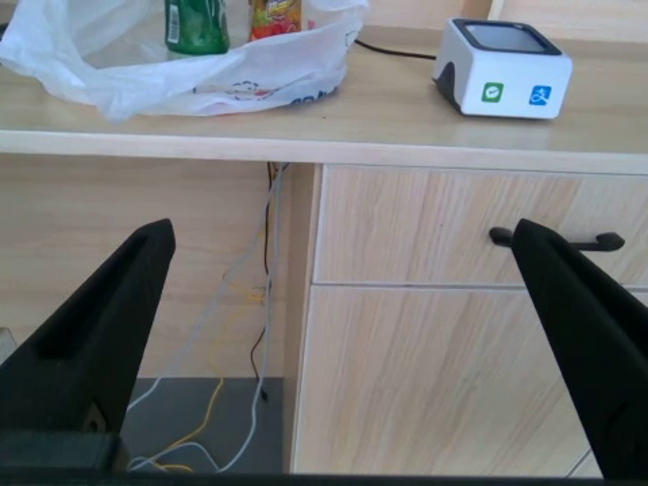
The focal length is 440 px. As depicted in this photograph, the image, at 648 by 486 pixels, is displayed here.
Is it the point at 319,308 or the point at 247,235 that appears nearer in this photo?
the point at 319,308

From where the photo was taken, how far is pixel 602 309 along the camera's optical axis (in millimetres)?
97

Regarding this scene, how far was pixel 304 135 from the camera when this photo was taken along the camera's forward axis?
359mm

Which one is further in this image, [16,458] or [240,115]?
[240,115]

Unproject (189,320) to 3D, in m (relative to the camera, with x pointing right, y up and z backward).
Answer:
(-0.349, -0.204, -1.121)

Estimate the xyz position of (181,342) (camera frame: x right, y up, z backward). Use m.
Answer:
(-0.380, -0.266, -1.149)

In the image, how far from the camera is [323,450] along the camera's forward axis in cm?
63.7

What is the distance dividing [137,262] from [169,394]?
3.976ft

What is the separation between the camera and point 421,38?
643mm

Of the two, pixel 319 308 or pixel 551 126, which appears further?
pixel 319 308

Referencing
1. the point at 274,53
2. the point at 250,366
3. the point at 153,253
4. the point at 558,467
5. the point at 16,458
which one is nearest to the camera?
the point at 16,458

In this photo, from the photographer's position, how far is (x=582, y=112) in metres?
0.451

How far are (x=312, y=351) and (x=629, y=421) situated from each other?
453 mm

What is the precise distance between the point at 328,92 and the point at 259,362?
3.077ft

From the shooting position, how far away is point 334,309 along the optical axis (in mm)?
479

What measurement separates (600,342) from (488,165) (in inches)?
12.10

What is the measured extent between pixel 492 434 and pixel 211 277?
26.44 inches

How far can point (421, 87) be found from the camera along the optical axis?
0.478 m

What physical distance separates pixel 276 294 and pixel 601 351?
986 mm

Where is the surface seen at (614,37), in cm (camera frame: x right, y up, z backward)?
(52.3, 37.1, -80.7)

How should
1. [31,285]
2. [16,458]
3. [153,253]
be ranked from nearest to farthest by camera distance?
1. [16,458]
2. [153,253]
3. [31,285]

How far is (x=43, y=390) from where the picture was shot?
70mm

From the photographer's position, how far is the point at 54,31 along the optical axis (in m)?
0.316
